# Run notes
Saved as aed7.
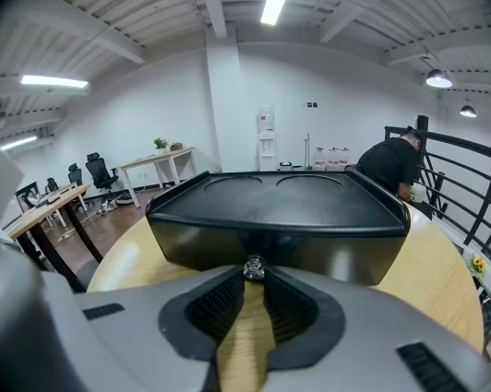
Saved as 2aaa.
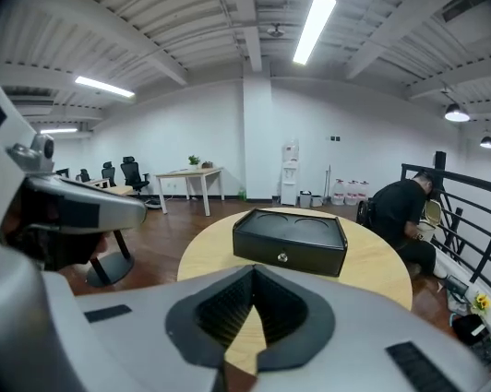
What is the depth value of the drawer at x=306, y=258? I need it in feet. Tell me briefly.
0.8 feet from the camera.
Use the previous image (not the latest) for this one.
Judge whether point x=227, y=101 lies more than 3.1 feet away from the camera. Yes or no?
Yes.
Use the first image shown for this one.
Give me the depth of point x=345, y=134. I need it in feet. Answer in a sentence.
I'd estimate 7.7 feet.
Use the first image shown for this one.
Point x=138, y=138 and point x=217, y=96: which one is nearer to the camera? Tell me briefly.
Point x=217, y=96.
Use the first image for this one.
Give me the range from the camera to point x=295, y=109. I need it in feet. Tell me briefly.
About 7.3 feet.
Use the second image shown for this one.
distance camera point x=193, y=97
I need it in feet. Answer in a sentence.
I'd estimate 8.6 feet.
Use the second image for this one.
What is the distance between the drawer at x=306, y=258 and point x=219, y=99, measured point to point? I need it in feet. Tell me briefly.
Just about 10.5 feet.
